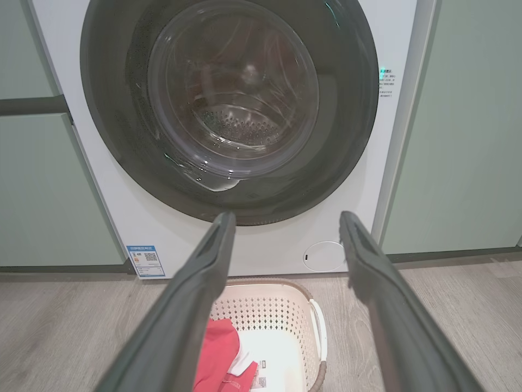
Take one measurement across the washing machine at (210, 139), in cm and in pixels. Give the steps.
True size: about 59.5 cm
Edge pixels: (78, 139), (390, 139)
Size in pixels = 390 - 78 = 312 px
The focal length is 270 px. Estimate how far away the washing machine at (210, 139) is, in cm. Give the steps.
Distance from the camera = focal length * true size / size in pixels = 270 * 59.5 / 312 = 51.5 cm
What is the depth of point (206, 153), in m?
0.545
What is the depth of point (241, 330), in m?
0.586
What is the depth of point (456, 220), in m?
0.664
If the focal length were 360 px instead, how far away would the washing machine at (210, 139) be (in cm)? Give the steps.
Distance from the camera = focal length * true size / size in pixels = 360 * 59.5 / 312 = 68.7 cm
